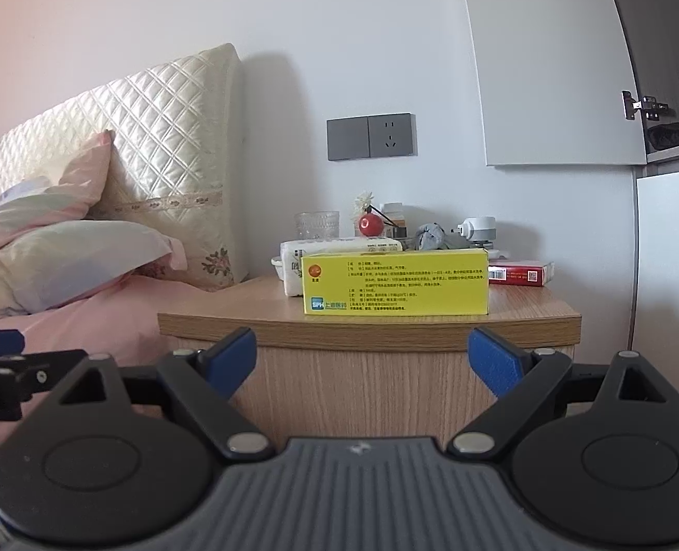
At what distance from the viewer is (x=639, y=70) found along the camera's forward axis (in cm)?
53.6

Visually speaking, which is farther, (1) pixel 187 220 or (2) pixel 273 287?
(1) pixel 187 220

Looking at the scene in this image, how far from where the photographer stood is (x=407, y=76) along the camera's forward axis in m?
0.701

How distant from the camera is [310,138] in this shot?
30.33 inches

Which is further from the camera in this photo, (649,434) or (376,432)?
(376,432)

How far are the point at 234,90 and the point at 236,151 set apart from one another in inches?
5.38

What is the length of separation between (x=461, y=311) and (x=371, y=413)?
125 millimetres

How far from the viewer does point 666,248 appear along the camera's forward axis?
51.1cm

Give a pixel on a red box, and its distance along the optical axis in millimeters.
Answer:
(519, 276), 405 millimeters

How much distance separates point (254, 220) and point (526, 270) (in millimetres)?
591

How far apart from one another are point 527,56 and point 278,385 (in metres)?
0.729

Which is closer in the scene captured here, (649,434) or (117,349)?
(649,434)

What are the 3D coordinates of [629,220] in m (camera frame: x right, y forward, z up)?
(0.599, 0.628, 0.100)

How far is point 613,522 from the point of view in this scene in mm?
34

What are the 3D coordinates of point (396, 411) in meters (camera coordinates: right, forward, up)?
(0.050, 0.333, -0.124)

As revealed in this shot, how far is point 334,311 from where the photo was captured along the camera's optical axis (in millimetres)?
344

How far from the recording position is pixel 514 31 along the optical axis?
1.981ft

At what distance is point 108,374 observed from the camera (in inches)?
3.02
